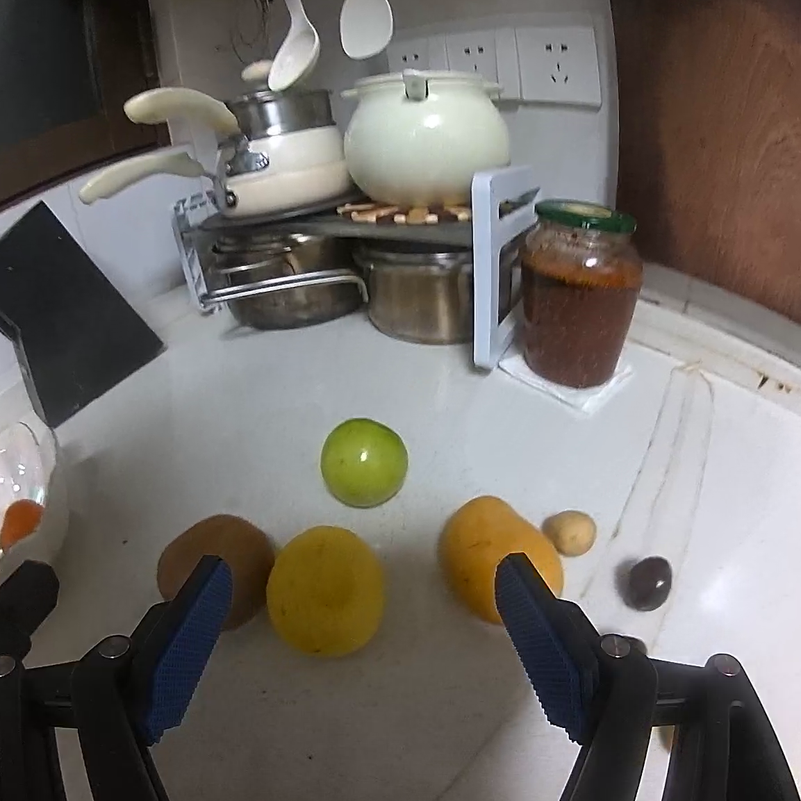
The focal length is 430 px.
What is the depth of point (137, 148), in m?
0.45
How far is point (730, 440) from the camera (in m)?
0.26
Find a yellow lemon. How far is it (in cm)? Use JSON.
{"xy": [326, 595], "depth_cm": 16.9}
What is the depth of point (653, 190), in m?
0.27
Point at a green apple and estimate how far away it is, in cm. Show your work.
Pixel: (365, 459)
Edges: (322, 447), (403, 480)
Span in the image = sqrt((403 - 322)^2 + (480 - 447)^2) = 87 px
Actual span ≈ 5.0 cm
Distance from the camera = focal length * actual span / span in the image = 430 * 5.0 / 87 = 24.7 cm
